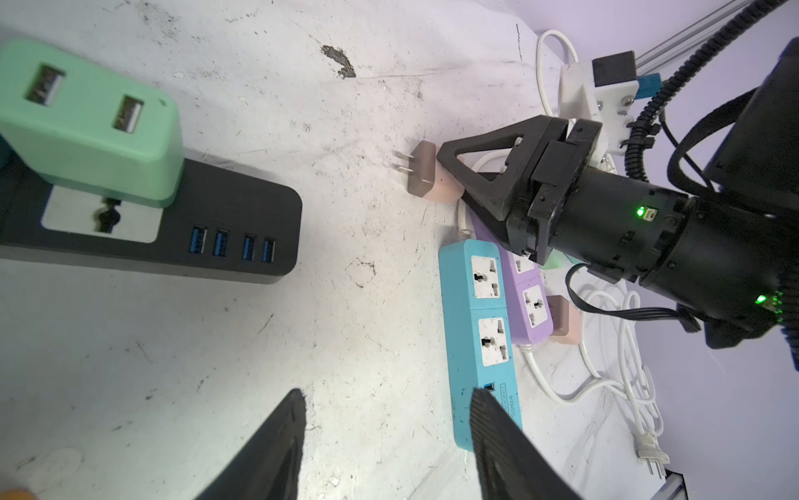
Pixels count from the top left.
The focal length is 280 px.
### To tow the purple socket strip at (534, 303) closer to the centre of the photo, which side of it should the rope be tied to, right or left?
left

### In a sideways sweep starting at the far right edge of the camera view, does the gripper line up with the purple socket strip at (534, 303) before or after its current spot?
before

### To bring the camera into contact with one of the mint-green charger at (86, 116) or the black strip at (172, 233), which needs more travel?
the black strip

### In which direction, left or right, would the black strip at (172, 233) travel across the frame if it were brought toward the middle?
right

